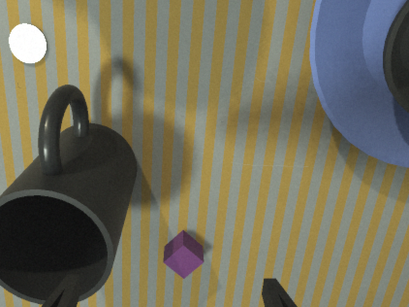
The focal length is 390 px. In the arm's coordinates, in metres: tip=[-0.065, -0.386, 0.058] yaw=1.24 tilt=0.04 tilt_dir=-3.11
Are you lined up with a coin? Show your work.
Coin: at (28, 43)
Spot straight below the gripper: (176, 140)
Offset right in the image ≈ -0.096 m
Offset up in the image ≈ 0.065 m
Image right, in the arm's axes = (cos(yaw), sin(yaw)) = (cos(1.24), sin(1.24)) = (0.325, 0.946)
Image up, in the arm's axes = (-sin(yaw), cos(yaw)) = (-0.946, 0.325)
Move = offset right × image right + offset up × image up = -0.096 × (0.325, 0.946) + 0.065 × (-0.946, 0.325) = (-0.093, -0.070) m
New position = tip + move = (-0.065, -0.386) + (-0.093, -0.070) = (-0.158, -0.456) m
Length of the move = √((-0.093)² + (-0.070)²) = 0.116 m
Lined up (within 0.02 m)? 0.116 ≥ 0.02, so no
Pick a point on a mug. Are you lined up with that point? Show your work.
Mug: at (55, 227)
Spot straight below the gripper: (176, 140)
Offset right in the image ≈ -0.078 m
Offset up in the image ≈ -0.047 m
Image right, in the arm's axes = (cos(yaw), sin(yaw)) = (cos(1.24), sin(1.24)) = (0.325, 0.946)
Image up, in the arm's axes = (-sin(yaw), cos(yaw)) = (-0.946, 0.325)
Move = offset right × image right + offset up × image up = -0.078 × (0.325, 0.946) + (-0.047) × (-0.946, 0.325) = (0.019, -0.089) m
New position = tip + move = (-0.065, -0.386) + (0.019, -0.089) = (-0.046, -0.475) m
Length of the move = √(0.019² + (-0.089)²) = 0.091 m
Lined up (within 0.02 m)? 0.091 ≥ 0.02, so no
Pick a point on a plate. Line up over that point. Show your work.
Plate: at (357, 48)
Spot straight below the gripper: (176, 140)
Offset right in the image ≈ 0.112 m
Offset up in the image ≈ 0.064 m
Image right, in the arm's axes = (cos(yaw), sin(yaw)) = (cos(1.24), sin(1.24)) = (0.325, 0.946)
Image up, in the arm's axes = (-sin(yaw), cos(yaw)) = (-0.946, 0.325)
Move = offset right × image right + offset up × image up = 0.112 × (0.325, 0.946) + 0.064 × (-0.946, 0.325) = (-0.024, 0.127) m
New position = tip + move = (-0.065, -0.386) + (-0.024, 0.127) = (-0.089, -0.259) m
Length of the move = √((-0.024)² + 0.127²) = 0.129 m
Lined up before moving (within 0.02 m)? 0.129 ≥ 0.02, so no
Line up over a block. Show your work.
Block: at (183, 255)
Spot straight below the gripper: (176, 140)
Offset right in the image ≈ 0.007 m
Offset up in the image ≈ -0.082 m
Image right, in the arm's axes = (cos(yaw), sin(yaw)) = (cos(1.24), sin(1.24)) = (0.325, 0.946)
Image up, in the arm's axes = (-sin(yaw), cos(yaw)) = (-0.946, 0.325)
Move = offset right × image right + offset up × image up = 0.007 × (0.325, 0.946) + (-0.082) × (-0.946, 0.325) = (0.080, -0.020) m
New position = tip + move = (-0.065, -0.386) + (0.080, -0.020) = (0.015, -0.406) m
Length of the move = √(0.080² + (-0.020)²) = 0.082 m
Lined up before moving (within 0.02 m)? 0.082 ≥ 0.02, so no
